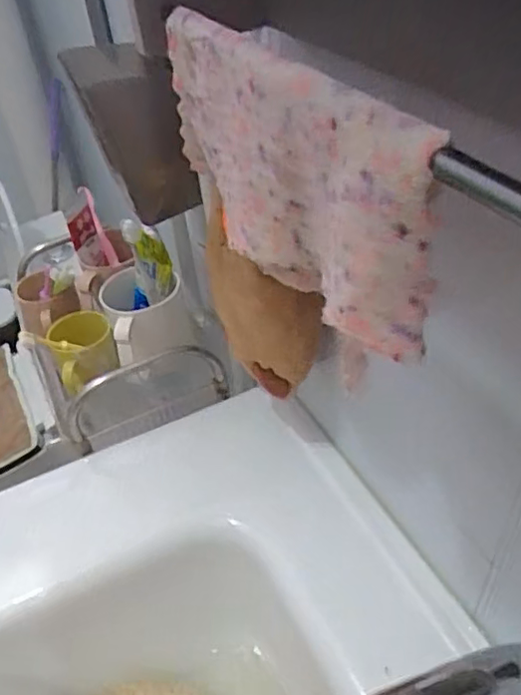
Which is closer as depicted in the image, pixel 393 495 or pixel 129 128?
pixel 393 495

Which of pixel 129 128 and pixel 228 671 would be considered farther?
pixel 129 128

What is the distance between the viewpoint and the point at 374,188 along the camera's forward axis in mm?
205

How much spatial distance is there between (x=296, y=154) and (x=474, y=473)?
9.76 inches

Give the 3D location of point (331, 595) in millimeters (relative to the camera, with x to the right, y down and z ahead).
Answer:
(67, 234, 551)

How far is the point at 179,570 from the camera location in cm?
53.0

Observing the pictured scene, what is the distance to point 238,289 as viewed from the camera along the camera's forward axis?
510 mm

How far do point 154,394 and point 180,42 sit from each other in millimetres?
439

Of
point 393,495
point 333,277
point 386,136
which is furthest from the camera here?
point 393,495

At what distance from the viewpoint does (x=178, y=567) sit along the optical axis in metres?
0.530

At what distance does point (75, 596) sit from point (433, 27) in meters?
0.539

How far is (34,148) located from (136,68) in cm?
90.8

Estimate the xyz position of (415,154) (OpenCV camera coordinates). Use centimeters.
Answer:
(4.8, -6.0, 18.6)

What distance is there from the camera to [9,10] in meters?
1.203

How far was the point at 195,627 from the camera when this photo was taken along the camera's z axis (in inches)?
20.86

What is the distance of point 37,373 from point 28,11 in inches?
27.77

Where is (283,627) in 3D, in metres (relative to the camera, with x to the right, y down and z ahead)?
(0.021, 0.253, 0.526)

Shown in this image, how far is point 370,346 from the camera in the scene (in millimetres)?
235

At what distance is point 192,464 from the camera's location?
0.618 meters

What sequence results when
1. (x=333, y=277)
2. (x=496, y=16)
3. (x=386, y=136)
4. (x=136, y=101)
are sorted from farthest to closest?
(x=136, y=101) > (x=496, y=16) > (x=333, y=277) > (x=386, y=136)

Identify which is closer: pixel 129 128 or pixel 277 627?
pixel 277 627

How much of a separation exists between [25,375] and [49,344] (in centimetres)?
64.9

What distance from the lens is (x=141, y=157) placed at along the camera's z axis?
689 mm
